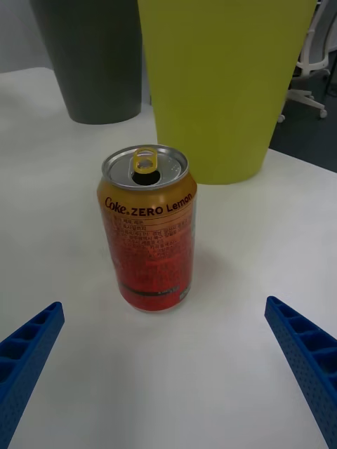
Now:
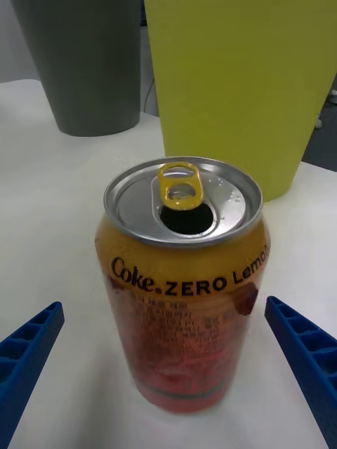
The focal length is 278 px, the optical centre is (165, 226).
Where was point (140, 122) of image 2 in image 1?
[141, 112]
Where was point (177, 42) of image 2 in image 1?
[162, 53]
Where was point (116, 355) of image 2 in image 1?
[109, 281]
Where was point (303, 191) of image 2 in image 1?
[270, 174]
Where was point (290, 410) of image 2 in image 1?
[224, 315]
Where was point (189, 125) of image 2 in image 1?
[173, 117]
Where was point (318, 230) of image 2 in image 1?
[274, 203]
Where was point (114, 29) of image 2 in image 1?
[118, 32]
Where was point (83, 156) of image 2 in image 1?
[90, 141]
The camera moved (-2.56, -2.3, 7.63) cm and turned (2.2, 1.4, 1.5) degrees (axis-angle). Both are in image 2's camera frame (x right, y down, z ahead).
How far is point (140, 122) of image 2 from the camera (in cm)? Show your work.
In image 1: (141, 112)
Lens distortion: small
Corrected for the turn = (141, 112) rotated by (-2.2, -1.4, -1.5) degrees = (132, 125)
Shift in x = 132 - 140 = -8 px, too small to triangulate
Depth by eye ≈ 54.5 cm
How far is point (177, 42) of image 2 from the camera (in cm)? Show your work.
In image 1: (162, 53)
Lens distortion: too large to triangulate
Depth by eye ≈ 22.9 cm
